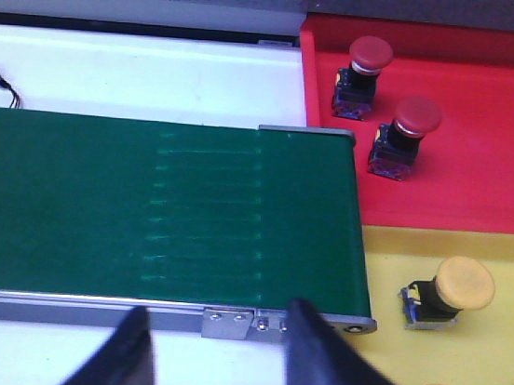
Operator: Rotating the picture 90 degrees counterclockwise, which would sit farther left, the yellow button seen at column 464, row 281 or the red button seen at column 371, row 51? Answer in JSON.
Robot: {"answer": "the red button"}
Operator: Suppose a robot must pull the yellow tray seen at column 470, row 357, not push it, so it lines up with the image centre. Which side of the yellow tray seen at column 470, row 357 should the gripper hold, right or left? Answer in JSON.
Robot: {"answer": "left"}
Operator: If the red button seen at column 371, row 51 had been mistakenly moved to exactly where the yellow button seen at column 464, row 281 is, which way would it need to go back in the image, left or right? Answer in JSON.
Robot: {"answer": "left"}
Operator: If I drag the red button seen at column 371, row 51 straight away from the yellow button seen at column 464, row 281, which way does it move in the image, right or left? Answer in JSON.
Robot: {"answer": "left"}
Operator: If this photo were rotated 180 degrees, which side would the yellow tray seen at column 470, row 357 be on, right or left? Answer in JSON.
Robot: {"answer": "left"}
